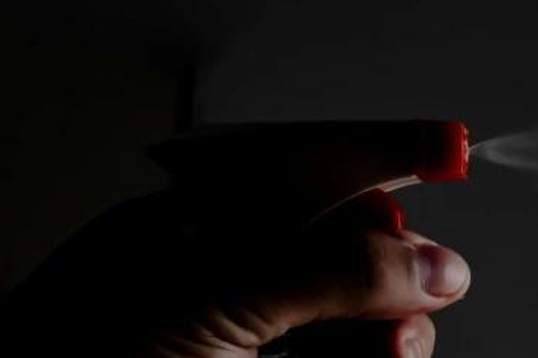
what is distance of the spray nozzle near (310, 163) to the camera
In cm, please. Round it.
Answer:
Around 40 cm.
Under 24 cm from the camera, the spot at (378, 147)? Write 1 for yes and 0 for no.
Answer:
0
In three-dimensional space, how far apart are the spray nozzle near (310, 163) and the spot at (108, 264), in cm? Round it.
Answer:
Approximately 9 cm.
